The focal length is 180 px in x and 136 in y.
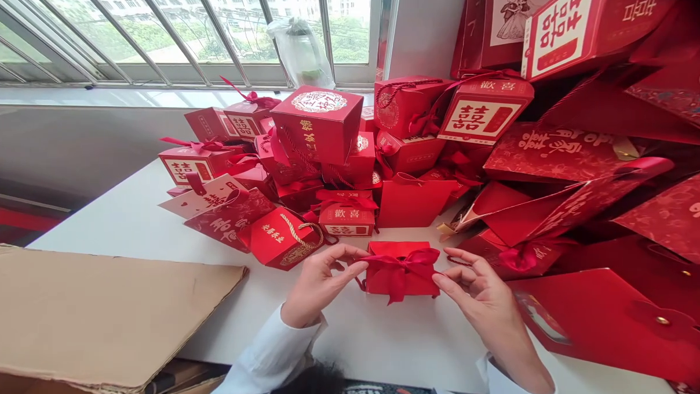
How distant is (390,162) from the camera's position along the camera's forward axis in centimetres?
36.8

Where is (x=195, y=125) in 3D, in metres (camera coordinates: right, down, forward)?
(-0.362, -0.224, 0.448)

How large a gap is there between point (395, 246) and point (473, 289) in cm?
11.4

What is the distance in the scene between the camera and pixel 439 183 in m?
0.282

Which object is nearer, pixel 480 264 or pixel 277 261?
pixel 480 264

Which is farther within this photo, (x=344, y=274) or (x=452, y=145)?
(x=452, y=145)

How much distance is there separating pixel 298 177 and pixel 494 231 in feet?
1.141

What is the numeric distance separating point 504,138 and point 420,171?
0.149 m

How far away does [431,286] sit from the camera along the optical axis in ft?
0.739

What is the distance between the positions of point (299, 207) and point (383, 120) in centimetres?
27.5

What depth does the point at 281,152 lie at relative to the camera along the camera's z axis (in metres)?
0.247

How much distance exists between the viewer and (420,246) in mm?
264

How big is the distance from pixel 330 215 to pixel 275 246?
0.102 meters

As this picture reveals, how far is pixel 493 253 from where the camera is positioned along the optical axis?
0.275 meters

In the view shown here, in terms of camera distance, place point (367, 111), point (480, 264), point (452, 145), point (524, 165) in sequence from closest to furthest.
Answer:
point (480, 264), point (524, 165), point (452, 145), point (367, 111)

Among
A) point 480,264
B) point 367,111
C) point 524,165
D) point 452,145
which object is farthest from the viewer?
point 367,111

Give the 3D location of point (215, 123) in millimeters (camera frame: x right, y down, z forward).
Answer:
(-310, -224, 438)

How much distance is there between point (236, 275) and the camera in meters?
0.314

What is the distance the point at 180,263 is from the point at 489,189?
1.997 feet

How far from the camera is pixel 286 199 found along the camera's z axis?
0.366 metres

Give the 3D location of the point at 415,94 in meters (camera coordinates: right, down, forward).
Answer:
(0.092, -0.189, 0.254)

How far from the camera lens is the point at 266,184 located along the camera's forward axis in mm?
389
